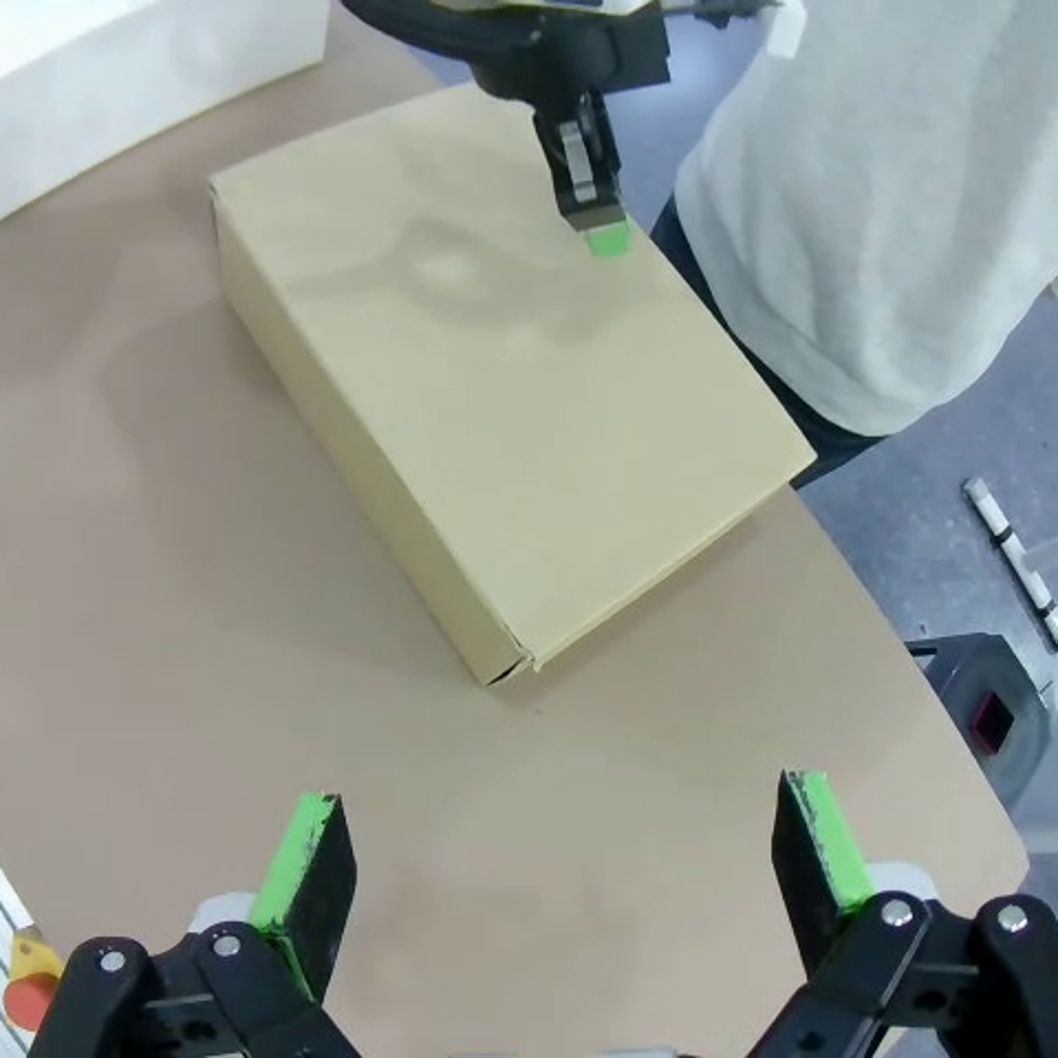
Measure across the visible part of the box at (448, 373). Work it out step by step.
Physical size ≈ 23.1 cm
Endpoints: (332, 453), (645, 239)
Apparent size = sqrt((645 - 332)^2 + (453 - 239)^2) = 379 px
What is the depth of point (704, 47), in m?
2.13
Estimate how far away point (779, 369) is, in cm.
70.1
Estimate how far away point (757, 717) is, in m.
0.51
